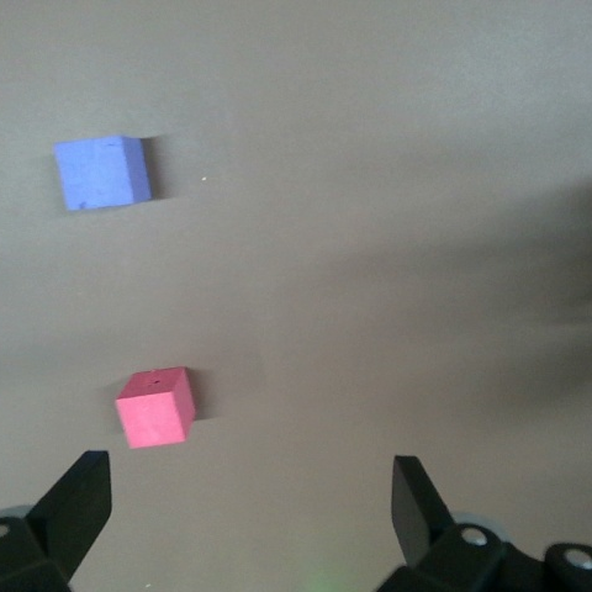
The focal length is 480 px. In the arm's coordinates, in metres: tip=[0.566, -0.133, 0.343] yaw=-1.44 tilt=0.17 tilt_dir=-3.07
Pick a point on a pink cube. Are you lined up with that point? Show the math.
Pink cube: pixel (157, 410)
Spot straight below the gripper: (275, 275)
Offset right in the image ~ -0.123 m
Offset up in the image ~ -0.127 m
Image right, in the arm's axes = (cos(yaw), sin(yaw)) = (cos(-1.44), sin(-1.44)) = (0.130, -0.991)
Image up, in the arm's axes = (-sin(yaw), cos(yaw)) = (0.991, 0.130)
Move = offset right * image right + offset up * image up = -0.123 * (0.130, -0.991) + (-0.127) * (0.991, 0.130) = (-0.142, 0.105) m
Goal = tip + move = (0.566, -0.133) + (-0.142, 0.105) = (0.424, -0.028) m
Distance to move = sqrt((-0.142)**2 + 0.105**2) = 0.177 m
Lined up (within 0.02 m)? 0.177 >= 0.02, so no
